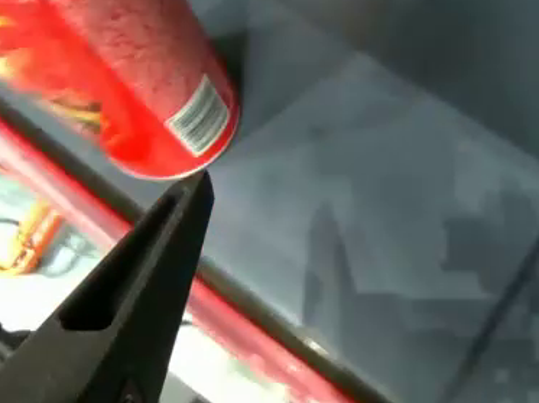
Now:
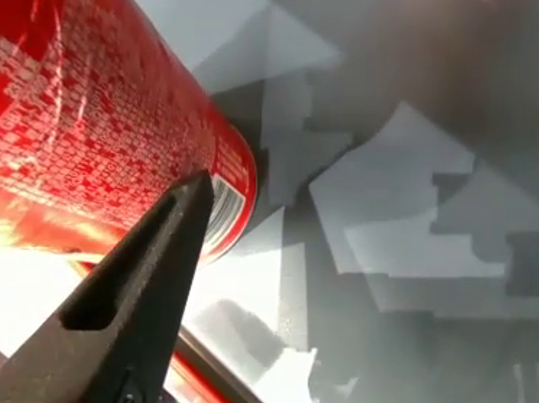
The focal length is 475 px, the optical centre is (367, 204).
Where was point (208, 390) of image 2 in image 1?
[119, 227]
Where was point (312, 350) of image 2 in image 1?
hidden
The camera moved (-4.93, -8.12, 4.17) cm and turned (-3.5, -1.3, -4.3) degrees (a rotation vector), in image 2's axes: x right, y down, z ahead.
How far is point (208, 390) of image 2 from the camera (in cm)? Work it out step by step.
Match in image 1: (119, 227)
Lens distortion: small
Without the rotation = (119, 227) rotated by (3.5, 1.3, 4.3) degrees = (133, 180)
Shift in y = 180 − 390 = -210 px
Pixels from centre = 180 − 204 = -24 px
Depth = (focal length × move down − pixels from centre × move ahead) / shift = (475 × (-8.12) − (-24) × 4.17) / (-210) = (-3857 − (-100.08)) / (-210) = -3756.92 / (-210) = 17.9 cm
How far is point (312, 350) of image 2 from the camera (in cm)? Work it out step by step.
Match in image 1: hidden, so can't triangulate
Estimated depth ≈ 18.1 cm
